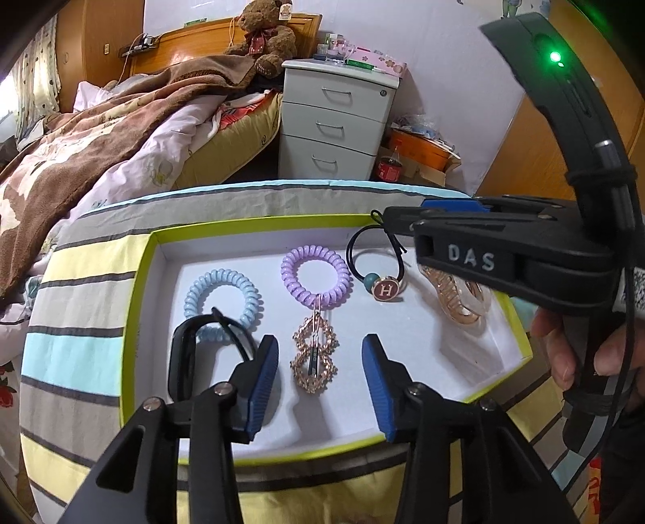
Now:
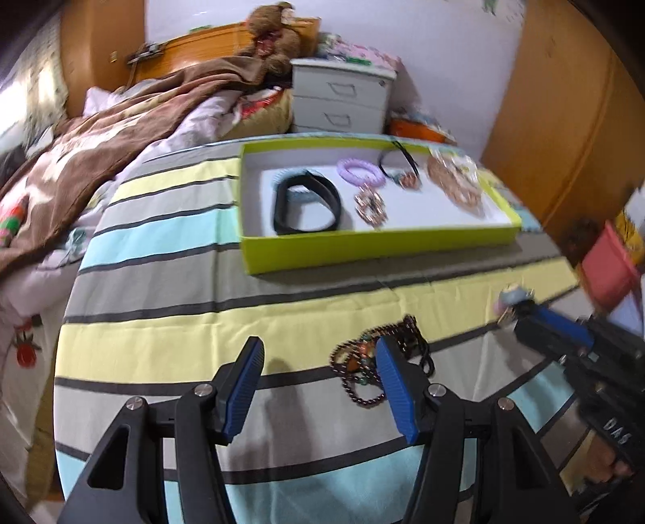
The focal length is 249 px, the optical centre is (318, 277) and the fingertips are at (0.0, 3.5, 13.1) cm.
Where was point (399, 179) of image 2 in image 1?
[372, 286]
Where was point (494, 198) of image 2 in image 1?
[505, 310]
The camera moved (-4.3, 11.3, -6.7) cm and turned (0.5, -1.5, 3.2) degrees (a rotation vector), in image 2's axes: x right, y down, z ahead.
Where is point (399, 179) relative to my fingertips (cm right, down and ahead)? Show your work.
Match in image 1: (372, 286)
Lens distortion: too large to triangulate
Depth ≈ 24.2 cm
Right of the camera ≈ 8.7 cm
Down from the camera ≈ -10.5 cm
Offset = (right, down, depth) − fingertips = (8.7, -10.5, 24.2) − (0.0, 3.5, 13.1) = (8.7, -14.0, 11.1) cm
Between the fingers? no
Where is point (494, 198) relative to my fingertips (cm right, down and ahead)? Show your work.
Match in image 1: (505, 310)
Lens distortion: too large to triangulate
Depth ≈ 23.0 cm
Right of the camera ≈ 20.8 cm
Down from the camera ≈ -9.4 cm
Offset = (right, down, depth) − fingertips = (20.8, -9.4, 23.0) − (0.0, 3.5, 13.1) = (20.8, -12.9, 9.9) cm
Between the fingers? no
